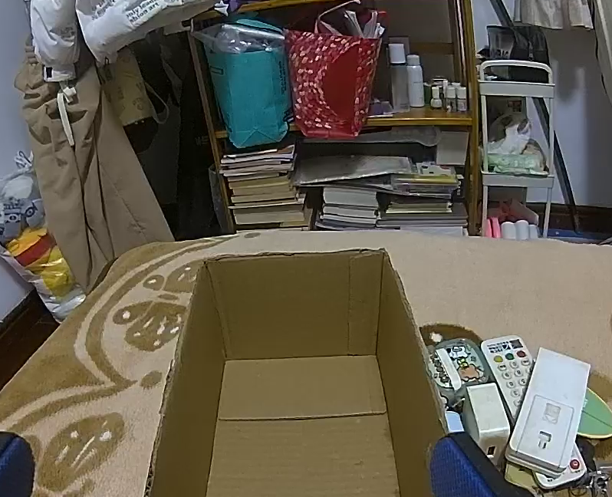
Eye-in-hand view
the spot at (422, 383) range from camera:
25.4 centimeters
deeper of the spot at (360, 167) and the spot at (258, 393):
The spot at (360, 167)
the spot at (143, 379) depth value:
42.0 centimeters
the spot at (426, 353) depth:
26.0 centimeters
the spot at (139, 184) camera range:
115.8 centimeters
